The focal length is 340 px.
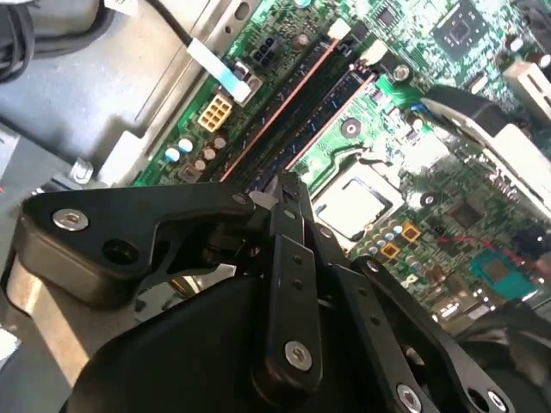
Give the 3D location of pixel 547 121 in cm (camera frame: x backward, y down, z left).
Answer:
(-19.0, -4.7, -15.4)

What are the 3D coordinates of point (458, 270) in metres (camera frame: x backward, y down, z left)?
(-0.257, 0.049, -0.140)

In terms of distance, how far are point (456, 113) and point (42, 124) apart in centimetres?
23.0

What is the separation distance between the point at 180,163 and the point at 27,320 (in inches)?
5.71

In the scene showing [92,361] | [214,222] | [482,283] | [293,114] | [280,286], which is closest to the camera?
[92,361]

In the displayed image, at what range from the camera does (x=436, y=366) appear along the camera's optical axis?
3.41 inches

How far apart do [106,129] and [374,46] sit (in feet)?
0.536

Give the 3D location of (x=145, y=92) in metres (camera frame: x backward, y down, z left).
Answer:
(-0.202, -0.068, 0.077)

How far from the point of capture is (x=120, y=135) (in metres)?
0.214

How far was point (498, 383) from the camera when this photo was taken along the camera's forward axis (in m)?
0.187

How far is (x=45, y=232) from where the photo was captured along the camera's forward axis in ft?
0.207

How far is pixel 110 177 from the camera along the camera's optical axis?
21.6 cm

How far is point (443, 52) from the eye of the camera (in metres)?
0.179

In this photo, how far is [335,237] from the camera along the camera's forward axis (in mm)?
125

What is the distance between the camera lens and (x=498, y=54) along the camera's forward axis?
180 millimetres

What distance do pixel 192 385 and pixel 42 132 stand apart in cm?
21.8

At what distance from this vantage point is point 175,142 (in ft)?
0.649

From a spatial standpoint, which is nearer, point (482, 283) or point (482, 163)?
point (482, 163)

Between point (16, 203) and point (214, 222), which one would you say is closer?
point (214, 222)

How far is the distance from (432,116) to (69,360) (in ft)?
0.600

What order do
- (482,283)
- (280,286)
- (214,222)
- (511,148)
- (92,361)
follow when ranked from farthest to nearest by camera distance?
(482,283) > (511,148) > (214,222) > (280,286) > (92,361)

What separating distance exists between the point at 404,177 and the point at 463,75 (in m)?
0.066

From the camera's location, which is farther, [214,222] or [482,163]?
[482,163]
